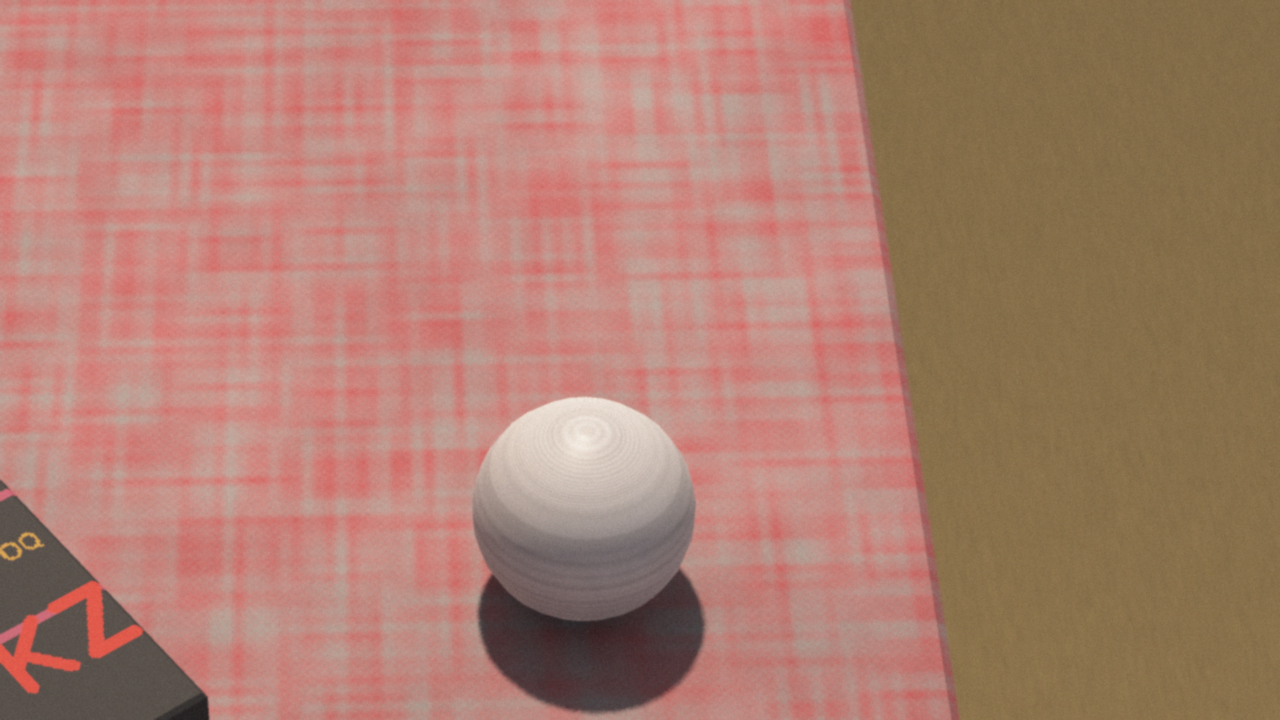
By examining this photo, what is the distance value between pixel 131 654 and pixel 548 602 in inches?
4.64

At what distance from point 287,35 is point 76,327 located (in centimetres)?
10.3

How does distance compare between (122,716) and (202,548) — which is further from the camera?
(202,548)

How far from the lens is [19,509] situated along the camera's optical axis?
658 mm

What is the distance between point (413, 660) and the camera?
0.744 meters

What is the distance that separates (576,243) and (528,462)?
0.362 ft

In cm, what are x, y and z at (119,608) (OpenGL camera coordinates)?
(-8.6, -4.1, -64.3)

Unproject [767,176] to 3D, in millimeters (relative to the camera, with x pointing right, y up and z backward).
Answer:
(28, 40, -847)

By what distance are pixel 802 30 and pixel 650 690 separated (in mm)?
200

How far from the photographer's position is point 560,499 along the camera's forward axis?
724mm

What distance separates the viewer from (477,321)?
2.661 feet

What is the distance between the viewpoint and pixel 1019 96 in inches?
71.91

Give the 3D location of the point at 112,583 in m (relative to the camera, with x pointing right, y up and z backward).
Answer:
(-0.103, -0.043, -0.756)

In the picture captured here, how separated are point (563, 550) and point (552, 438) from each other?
21 mm

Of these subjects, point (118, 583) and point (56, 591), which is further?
point (118, 583)

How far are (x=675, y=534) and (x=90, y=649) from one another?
0.451 feet

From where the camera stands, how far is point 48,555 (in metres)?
0.651

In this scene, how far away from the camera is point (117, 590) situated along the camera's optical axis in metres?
0.754

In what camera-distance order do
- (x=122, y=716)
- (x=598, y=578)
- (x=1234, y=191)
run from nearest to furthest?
(x=122, y=716) → (x=598, y=578) → (x=1234, y=191)

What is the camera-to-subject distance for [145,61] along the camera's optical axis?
86.6cm

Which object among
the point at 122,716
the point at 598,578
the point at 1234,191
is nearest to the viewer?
the point at 122,716

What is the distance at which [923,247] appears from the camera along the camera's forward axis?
1.750 meters

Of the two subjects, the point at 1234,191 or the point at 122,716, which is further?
the point at 1234,191
